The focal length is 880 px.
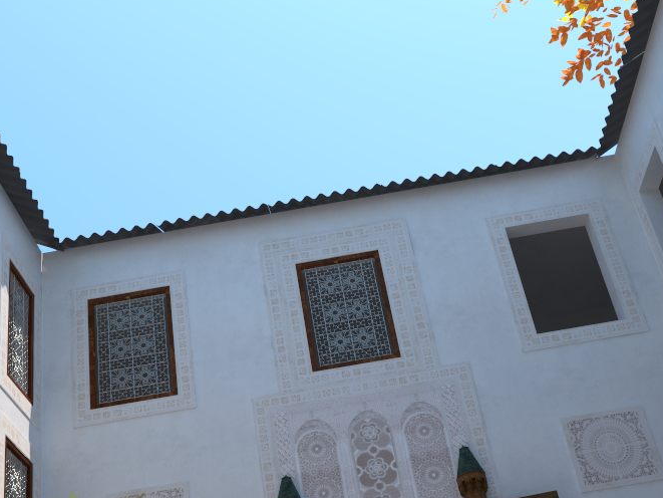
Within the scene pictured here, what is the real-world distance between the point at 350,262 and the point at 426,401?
135cm

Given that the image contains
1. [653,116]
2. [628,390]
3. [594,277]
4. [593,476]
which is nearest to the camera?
[593,476]

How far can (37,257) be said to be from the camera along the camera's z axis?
700 centimetres

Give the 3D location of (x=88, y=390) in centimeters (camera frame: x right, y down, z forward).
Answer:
(-178, 102, 634)

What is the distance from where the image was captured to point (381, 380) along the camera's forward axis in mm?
6199

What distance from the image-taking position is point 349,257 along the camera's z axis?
22.6 feet

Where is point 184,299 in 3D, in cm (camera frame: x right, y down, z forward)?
(-113, 38, 676)

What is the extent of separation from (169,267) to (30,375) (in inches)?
54.1

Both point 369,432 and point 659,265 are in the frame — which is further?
point 659,265

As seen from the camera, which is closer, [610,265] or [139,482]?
[139,482]

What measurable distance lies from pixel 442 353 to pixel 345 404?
2.62 ft

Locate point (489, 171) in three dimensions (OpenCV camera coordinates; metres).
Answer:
(1.27, -0.60, 7.30)

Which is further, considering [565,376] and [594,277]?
[594,277]

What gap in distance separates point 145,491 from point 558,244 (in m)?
4.38

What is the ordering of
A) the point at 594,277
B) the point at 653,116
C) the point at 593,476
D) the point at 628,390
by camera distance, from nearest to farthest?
the point at 593,476, the point at 628,390, the point at 653,116, the point at 594,277

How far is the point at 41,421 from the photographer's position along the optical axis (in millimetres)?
6210

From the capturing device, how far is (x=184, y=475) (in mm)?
5870

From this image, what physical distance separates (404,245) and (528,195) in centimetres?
107

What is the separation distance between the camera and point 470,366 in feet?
20.4

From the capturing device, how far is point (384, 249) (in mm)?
6894

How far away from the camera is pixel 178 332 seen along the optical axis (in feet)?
21.6

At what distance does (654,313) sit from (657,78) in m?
1.59

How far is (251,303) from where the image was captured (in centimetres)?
669
